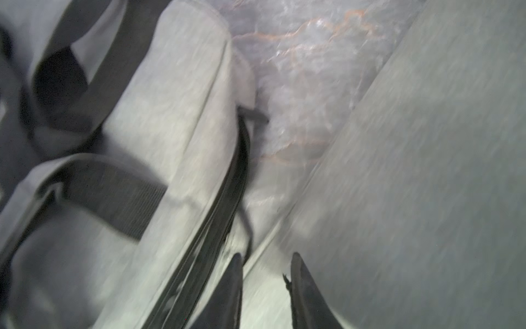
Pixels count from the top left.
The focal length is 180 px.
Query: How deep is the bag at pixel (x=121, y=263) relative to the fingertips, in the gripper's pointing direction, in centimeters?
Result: Around 0.6 cm
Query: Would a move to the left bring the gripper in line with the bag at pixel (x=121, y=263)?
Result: Yes
